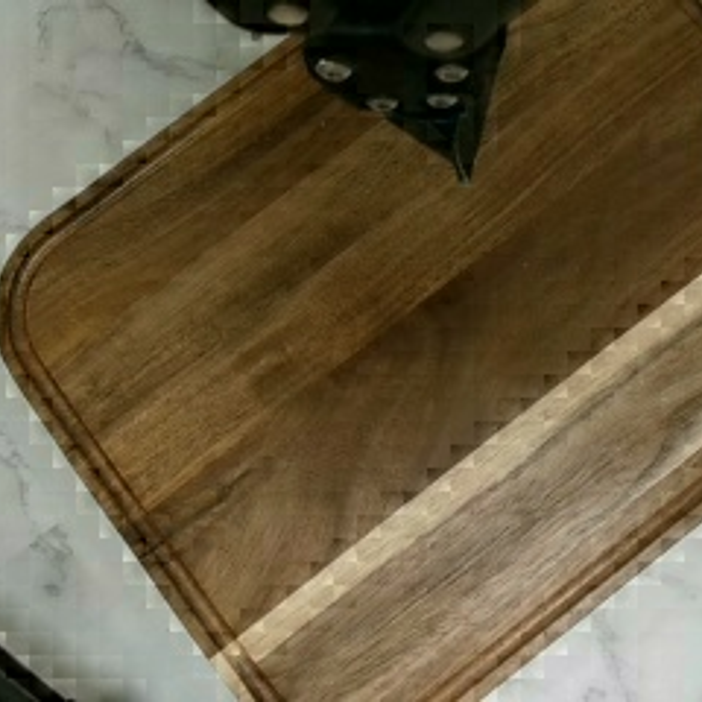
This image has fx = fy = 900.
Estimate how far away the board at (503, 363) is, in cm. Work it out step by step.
Actual size ≈ 31.7 cm
Edge pixels: (271, 53), (652, 561)
Size in the image = sqrt((652 - 271)^2 + (561 - 53)^2) = 635 px
Distance from the camera = focal length * actual size / size in the image = 900 * 31.7 / 635 = 44.9 cm
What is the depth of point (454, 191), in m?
0.451
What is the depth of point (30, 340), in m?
0.445
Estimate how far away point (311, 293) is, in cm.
44.5
